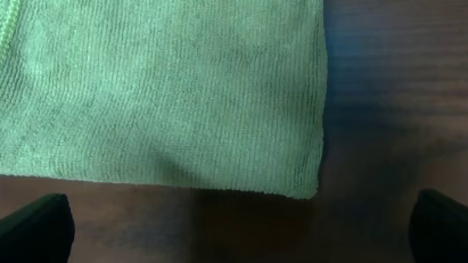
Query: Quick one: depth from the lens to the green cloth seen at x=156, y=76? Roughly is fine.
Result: 6 inches
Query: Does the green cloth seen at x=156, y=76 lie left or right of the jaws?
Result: left
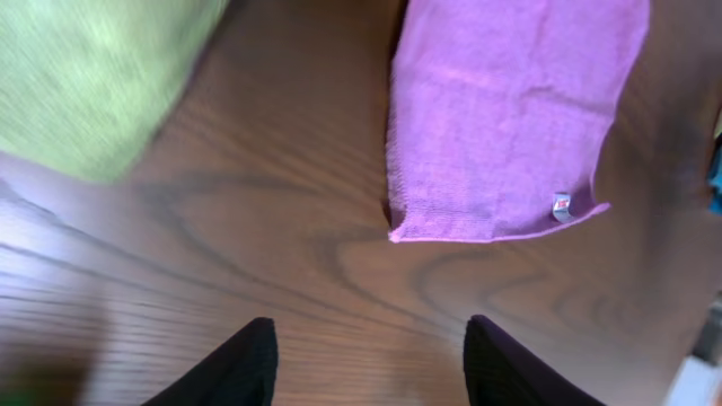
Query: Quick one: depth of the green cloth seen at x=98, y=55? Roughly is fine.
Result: 6 inches
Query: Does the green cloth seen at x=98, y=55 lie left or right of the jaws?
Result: left
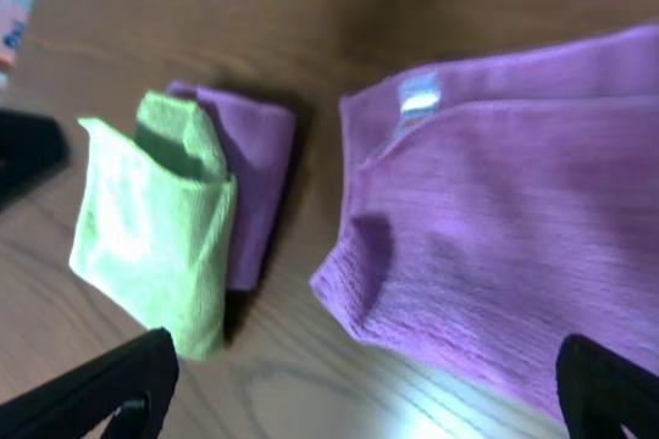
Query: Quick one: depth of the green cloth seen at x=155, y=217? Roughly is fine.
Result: 10 inches
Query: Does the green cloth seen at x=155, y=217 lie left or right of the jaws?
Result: left
